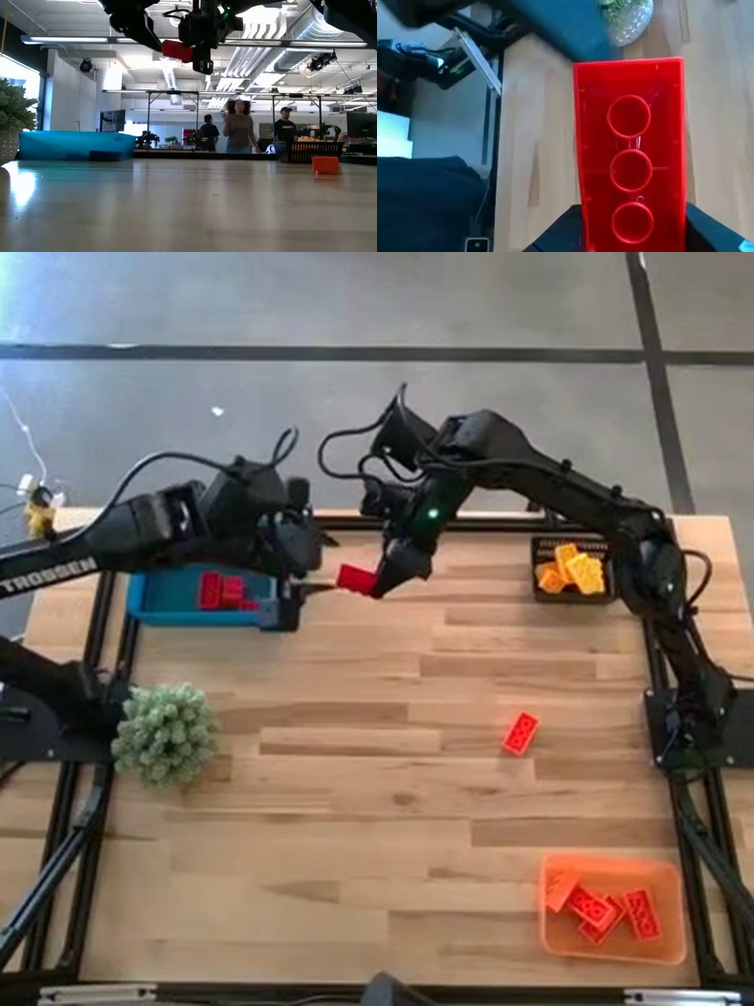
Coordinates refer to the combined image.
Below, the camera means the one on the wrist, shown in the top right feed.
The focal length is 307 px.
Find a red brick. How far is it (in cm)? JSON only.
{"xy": [629, 164], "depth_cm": 9.0}
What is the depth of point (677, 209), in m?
0.09
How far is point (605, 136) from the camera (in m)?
0.09
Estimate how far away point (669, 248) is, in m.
0.09
